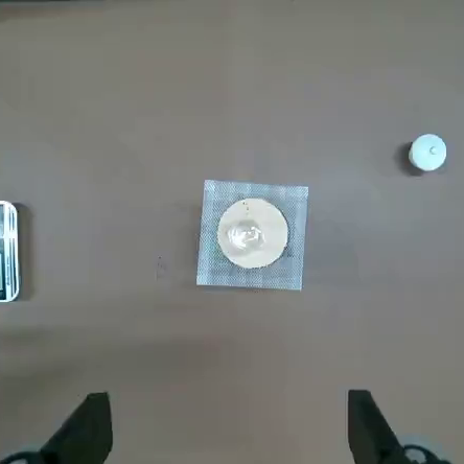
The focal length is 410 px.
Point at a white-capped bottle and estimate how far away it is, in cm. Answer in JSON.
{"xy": [427, 153], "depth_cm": 57.2}
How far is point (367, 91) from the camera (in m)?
0.60
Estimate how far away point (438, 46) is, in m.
0.60
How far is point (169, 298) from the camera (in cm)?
61.1
